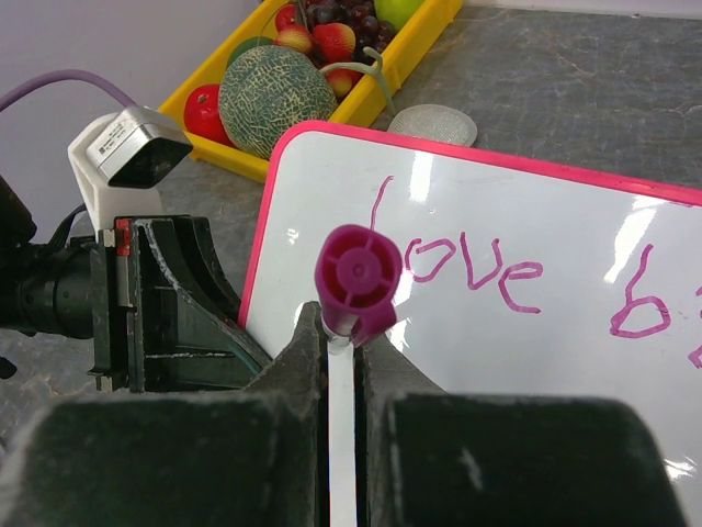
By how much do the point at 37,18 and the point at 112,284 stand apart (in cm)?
47.2

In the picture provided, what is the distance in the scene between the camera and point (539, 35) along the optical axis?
1.592ft

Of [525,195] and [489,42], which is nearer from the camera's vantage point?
[525,195]

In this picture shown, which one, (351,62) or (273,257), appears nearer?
(273,257)

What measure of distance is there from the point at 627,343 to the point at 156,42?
0.703m

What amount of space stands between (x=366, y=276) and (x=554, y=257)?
14.7 cm

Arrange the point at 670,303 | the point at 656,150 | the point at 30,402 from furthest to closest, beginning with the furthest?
the point at 30,402, the point at 656,150, the point at 670,303

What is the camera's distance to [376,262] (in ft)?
0.201

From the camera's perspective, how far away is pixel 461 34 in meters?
0.524

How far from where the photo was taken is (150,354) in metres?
0.240

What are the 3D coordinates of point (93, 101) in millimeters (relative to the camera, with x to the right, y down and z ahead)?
(-349, -222, 581)

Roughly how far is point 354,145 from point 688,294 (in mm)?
157

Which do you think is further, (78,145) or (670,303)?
(78,145)

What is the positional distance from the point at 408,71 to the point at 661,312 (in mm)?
419

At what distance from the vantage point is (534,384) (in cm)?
18.6

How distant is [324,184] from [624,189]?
137 millimetres

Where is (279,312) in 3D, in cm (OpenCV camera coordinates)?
(-4.0, 2.8, 24.6)

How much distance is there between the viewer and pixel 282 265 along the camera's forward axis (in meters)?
0.244

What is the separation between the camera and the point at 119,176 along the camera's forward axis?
0.230 metres

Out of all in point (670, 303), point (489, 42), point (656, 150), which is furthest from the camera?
point (489, 42)

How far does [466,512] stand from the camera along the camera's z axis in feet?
0.098

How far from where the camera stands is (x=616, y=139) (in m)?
0.388

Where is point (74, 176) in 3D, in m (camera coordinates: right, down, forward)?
(-0.381, -0.122, 0.588)
